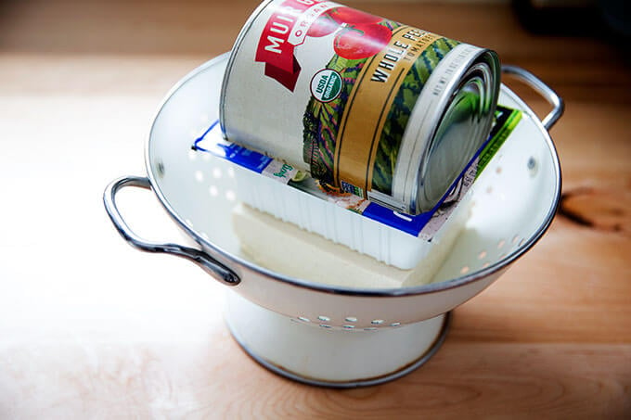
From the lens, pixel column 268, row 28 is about 54.8 centimetres away.
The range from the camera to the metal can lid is 55.7 centimetres.
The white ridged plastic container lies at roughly 60.1 centimetres from the camera.
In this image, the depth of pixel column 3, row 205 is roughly 69.6 centimetres.
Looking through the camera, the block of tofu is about 60.4 centimetres away.
